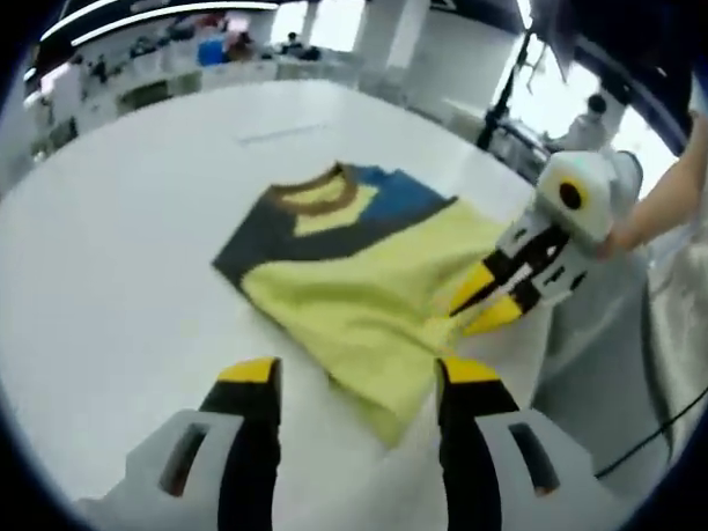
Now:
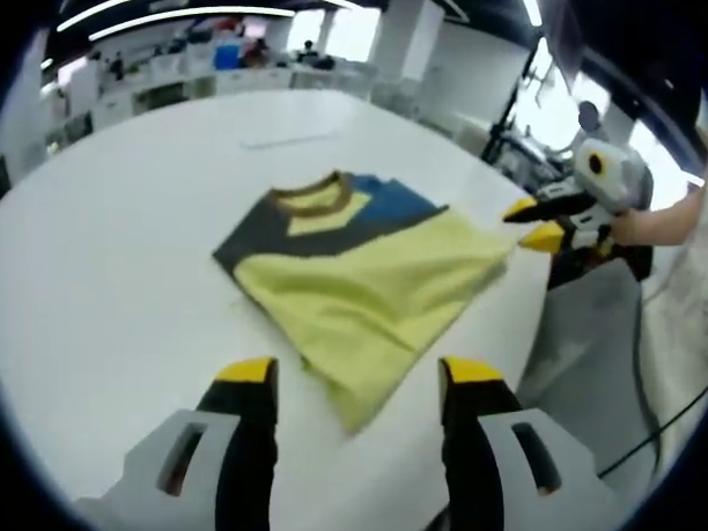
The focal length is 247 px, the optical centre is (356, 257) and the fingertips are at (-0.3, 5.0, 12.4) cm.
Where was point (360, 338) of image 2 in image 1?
[379, 343]
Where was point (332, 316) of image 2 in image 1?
[349, 322]
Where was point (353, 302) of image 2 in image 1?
[369, 306]
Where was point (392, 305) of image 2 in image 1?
[411, 306]
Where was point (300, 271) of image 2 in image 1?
[310, 276]
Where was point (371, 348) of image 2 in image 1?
[392, 353]
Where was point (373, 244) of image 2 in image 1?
[385, 241]
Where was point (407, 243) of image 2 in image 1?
[421, 238]
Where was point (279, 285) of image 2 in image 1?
[290, 293]
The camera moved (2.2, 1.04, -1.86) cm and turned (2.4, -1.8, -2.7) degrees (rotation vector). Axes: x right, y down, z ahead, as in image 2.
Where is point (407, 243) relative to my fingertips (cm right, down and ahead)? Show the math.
Match in image 1: (421, 238)
Lens distortion: small
Corrected for the turn = (421, 238) rotated by (-2.4, 1.8, 2.7) degrees = (430, 252)
Disparity in x = 430 - 407 = 23 px
Pixels from centre = 430 - 356 = 74 px
Depth = (focal length * move right - pixels from centre * move ahead) / disparity = (247 * 2.2 - 74 * (-1.86)) / 23 = (543.4 - (-137.64)) / 23 = 681.04 / 23 = 29.6 cm
Right of the camera ~ 6.3 cm
Down from the camera ~ -1.7 cm
From the fingertips = (right, down, depth) - fingertips = (6.3, -1.7, 29.6) - (-0.3, 5.0, 12.4) = (6.6, -6.7, 17.2) cm
Would closing now pinch that exact spot? no
